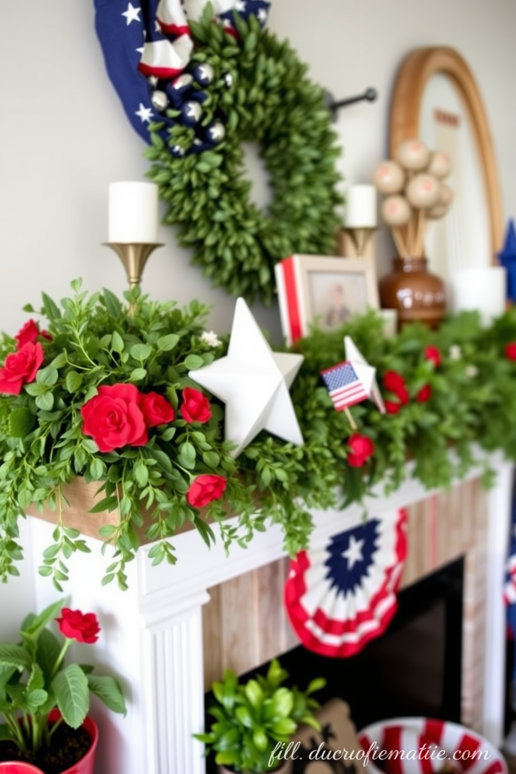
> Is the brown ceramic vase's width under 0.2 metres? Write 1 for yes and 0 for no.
1
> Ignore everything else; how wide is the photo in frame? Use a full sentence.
The width of the photo in frame is 0.17 metres.
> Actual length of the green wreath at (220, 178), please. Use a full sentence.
The length of the green wreath at (220, 178) is about 0.45 metres.
